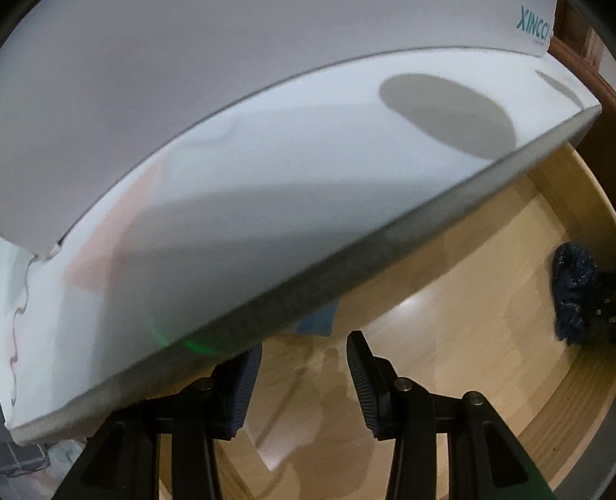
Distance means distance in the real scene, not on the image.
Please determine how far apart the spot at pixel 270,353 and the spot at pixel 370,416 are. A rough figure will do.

10 centimeters

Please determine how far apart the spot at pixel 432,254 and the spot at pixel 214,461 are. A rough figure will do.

18 centimeters

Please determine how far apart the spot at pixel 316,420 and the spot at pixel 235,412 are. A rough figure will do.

10 centimeters

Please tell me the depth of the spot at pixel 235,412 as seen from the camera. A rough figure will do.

7 centimeters

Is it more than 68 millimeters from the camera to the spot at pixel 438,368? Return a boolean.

True

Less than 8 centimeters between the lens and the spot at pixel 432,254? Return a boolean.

False

